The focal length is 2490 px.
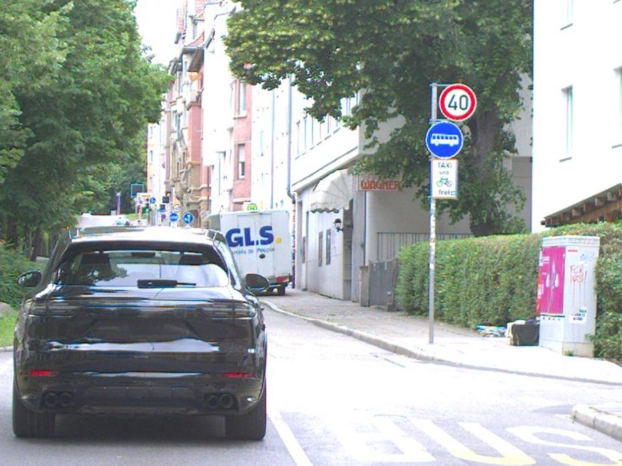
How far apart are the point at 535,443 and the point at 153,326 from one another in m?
3.88

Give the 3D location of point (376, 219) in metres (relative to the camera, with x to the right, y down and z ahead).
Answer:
(1.85, -0.40, 70.72)

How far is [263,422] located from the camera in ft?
61.8

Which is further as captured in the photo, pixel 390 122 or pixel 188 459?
pixel 390 122

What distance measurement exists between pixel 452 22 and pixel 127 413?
138 feet

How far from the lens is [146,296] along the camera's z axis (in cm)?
1813

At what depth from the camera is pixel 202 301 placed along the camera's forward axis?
60.2 ft

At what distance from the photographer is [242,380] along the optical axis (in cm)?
1788

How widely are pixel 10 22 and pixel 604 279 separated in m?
9.76

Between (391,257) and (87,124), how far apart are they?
923 cm

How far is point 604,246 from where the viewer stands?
3764 centimetres

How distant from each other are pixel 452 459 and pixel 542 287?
79.5 feet

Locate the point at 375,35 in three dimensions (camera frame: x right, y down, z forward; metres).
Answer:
(1.54, -4.66, 59.50)

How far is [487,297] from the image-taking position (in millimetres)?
48386

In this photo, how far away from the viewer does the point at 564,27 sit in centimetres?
5748

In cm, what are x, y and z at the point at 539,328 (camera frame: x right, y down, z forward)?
(363, 150, 3971)

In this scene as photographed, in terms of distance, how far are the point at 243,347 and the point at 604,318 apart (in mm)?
20001

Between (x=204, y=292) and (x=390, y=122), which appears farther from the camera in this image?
(x=390, y=122)

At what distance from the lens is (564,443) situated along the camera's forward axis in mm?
20536

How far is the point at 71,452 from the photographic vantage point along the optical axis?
1817 cm
